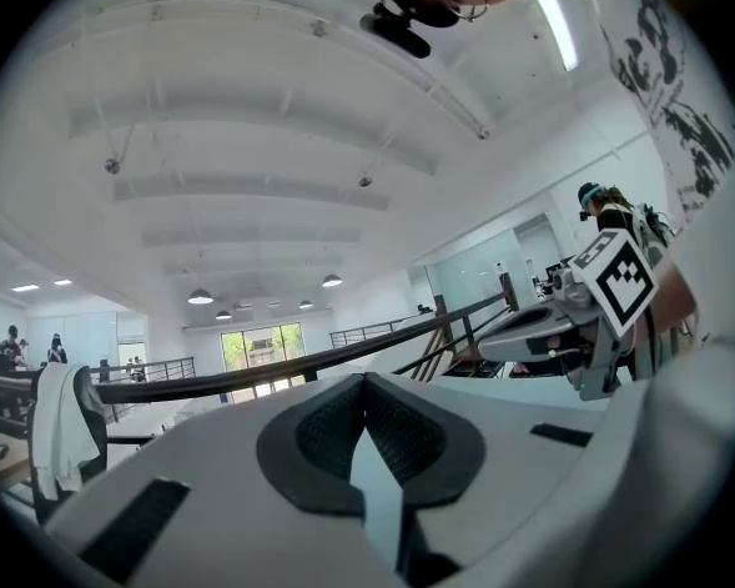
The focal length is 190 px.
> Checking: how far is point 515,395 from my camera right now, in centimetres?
49.9 cm
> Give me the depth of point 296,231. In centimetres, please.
425.6 cm
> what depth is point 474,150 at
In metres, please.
2.692 m
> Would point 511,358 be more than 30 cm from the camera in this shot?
no
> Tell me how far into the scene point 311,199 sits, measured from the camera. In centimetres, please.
331.7 cm
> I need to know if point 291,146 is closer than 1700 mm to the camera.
no
